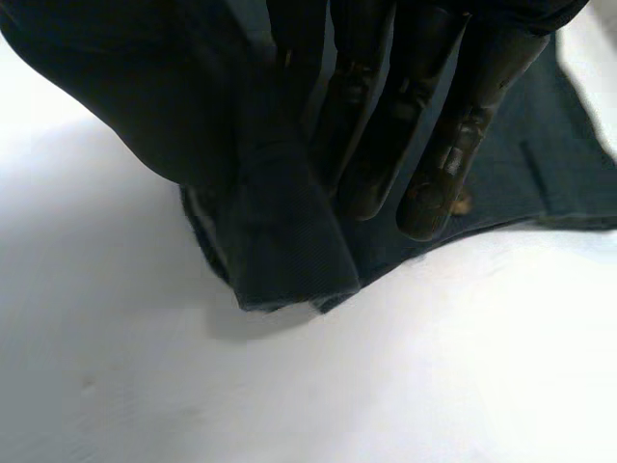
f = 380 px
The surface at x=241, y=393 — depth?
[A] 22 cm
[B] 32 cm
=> [A] 22 cm
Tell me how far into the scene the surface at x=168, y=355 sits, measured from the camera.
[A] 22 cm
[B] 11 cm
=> [A] 22 cm
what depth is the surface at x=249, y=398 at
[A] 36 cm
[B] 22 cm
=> [B] 22 cm
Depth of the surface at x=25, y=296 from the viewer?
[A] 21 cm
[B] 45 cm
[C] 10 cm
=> [A] 21 cm
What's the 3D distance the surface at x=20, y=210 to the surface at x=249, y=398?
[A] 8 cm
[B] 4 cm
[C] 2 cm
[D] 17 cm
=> [D] 17 cm
